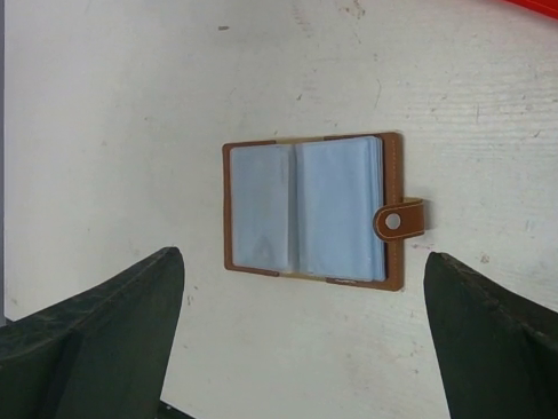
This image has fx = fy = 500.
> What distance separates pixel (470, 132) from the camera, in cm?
The camera is 29.0 cm from pixel (470, 132).
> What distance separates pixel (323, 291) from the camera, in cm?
The camera is 36.5 cm from pixel (323, 291).
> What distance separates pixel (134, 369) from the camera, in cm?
The camera is 11.0 cm from pixel (134, 369).
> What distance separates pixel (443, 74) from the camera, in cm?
The camera is 29.9 cm from pixel (443, 74).
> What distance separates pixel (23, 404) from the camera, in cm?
The camera is 6.9 cm from pixel (23, 404).
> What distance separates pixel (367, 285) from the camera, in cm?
The camera is 33.6 cm from pixel (367, 285).
